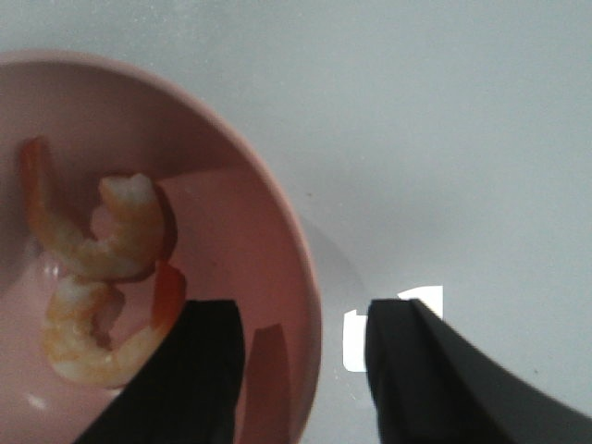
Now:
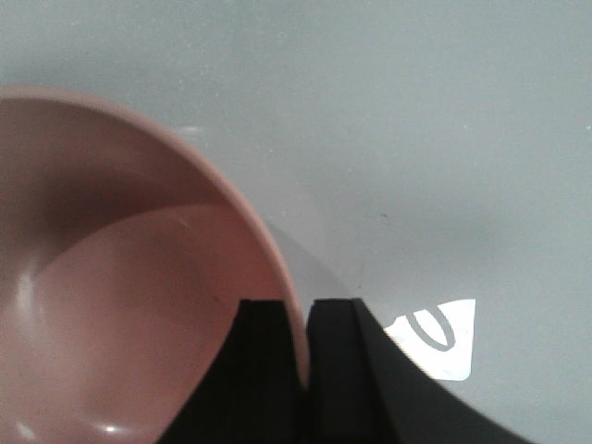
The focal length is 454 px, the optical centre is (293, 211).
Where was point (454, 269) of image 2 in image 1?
[378, 243]
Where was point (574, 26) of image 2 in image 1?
[469, 14]
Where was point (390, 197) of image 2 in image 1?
[316, 180]
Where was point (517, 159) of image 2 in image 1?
[426, 139]
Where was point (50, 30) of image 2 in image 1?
out of view
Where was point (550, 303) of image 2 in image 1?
[466, 268]
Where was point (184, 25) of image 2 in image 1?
[109, 28]
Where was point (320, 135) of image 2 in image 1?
[246, 126]
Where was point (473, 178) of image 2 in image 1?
[388, 159]
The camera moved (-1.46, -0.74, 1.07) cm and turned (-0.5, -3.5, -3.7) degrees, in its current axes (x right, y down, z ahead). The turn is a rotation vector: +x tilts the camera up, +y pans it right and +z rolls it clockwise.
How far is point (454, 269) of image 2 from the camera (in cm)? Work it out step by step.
Same point in image 1: (378, 243)
Lens distortion: small
Without the rotation = (378, 243) rotated by (0.5, 3.5, 3.7) degrees = (405, 246)
Disparity in x = 405 - 454 = -49 px
Pixels from centre = 405 - 293 = 112 px
Depth = (focal length * move right - pixels from centre * move ahead) / disparity = (454 * (-1.46) - 112 * 1.07) / (-49) = (-662.84 - 119.84) / (-49) = -782.68 / (-49) = 16.0 cm
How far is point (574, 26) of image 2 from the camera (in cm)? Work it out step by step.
Same point in image 1: (469, 14)
Lens distortion: small
Without the rotation = (469, 14) rotated by (0.5, 3.5, 3.7) degrees = (515, 17)
Disparity in x = 515 - 574 = -59 px
Pixels from centre = 515 - 293 = 222 px
Depth = (focal length * move right - pixels from centre * move ahead) / disparity = (454 * (-1.46) - 222 * 1.07) / (-59) = (-662.84 - 237.54) / (-59) = -900.38 / (-59) = 15.3 cm
